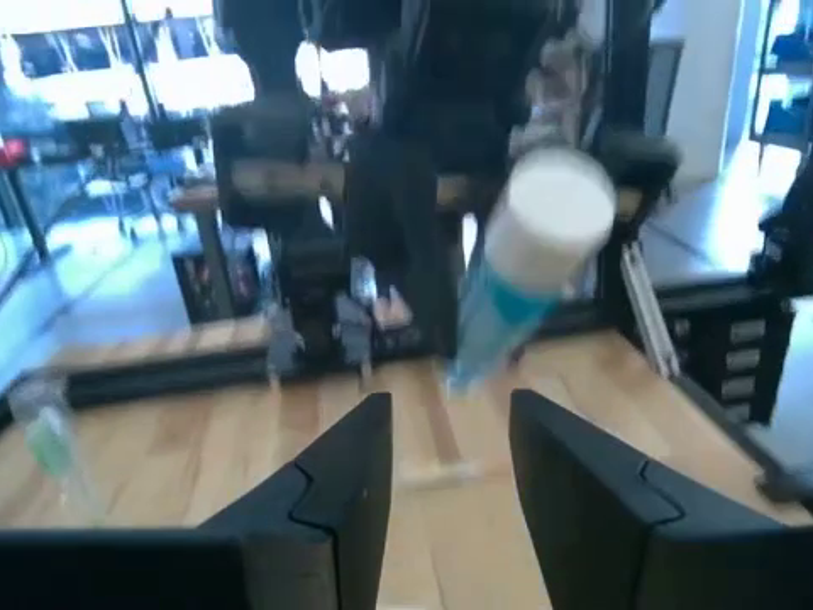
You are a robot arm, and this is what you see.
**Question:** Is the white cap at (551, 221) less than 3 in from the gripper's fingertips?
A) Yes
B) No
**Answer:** A) Yes

